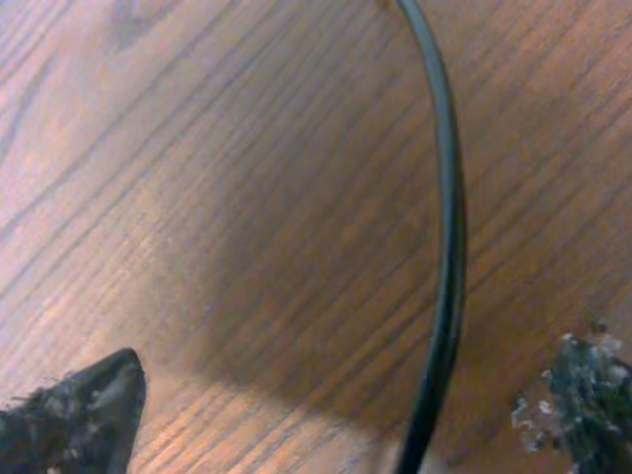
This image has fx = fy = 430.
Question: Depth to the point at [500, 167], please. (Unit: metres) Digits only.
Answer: 0.122

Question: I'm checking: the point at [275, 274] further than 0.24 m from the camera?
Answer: No

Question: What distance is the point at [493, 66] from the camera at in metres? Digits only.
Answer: 0.128

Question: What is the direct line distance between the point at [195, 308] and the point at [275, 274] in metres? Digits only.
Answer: 0.034

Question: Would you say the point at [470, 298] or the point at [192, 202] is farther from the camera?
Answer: point at [192, 202]

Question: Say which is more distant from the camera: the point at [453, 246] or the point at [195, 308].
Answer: point at [195, 308]

